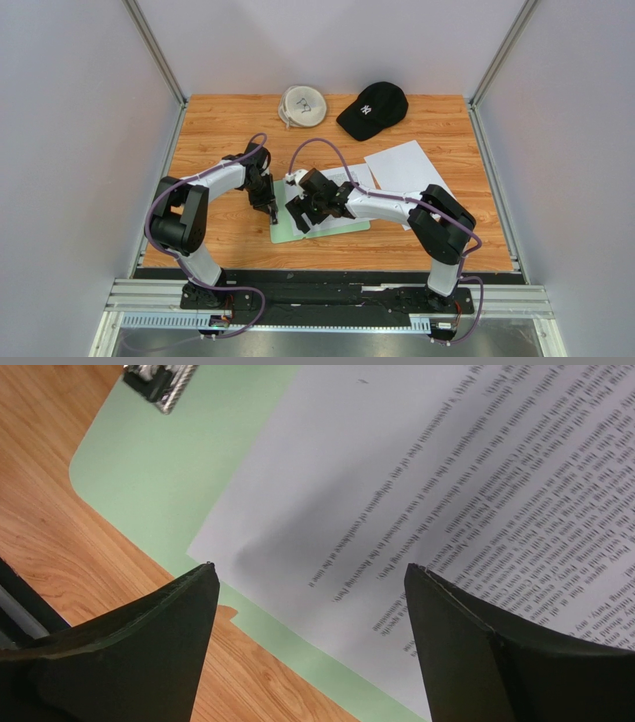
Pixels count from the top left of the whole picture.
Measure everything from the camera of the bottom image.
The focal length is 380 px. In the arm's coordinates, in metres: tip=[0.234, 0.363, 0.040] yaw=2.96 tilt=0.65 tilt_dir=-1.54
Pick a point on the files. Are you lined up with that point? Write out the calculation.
Files: pixel (467, 455)
Going straight down, the gripper lands at: (318, 556)
Gap right in the picture ≈ 0.061 m
Gap up in the picture ≈ 0.046 m
Picture right, in the arm's axes = (cos(yaw), sin(yaw)) = (cos(2.96), sin(2.96)) = (-0.984, 0.181)
Picture up, in the arm's axes = (-sin(yaw), cos(yaw)) = (-0.181, -0.984)
Move = gap right × picture right + gap up × picture up = 0.061 × (-0.984, 0.181) + 0.046 × (-0.181, -0.984) = (-0.068, -0.034) m
Goal = tip + move = (0.234, 0.363) + (-0.068, -0.034) = (0.166, 0.329) m
Distance to move = √((-0.068)² + (-0.034)²) = 0.076 m
Lined up (within 0.02 m)? 0.076 ≥ 0.02, so no
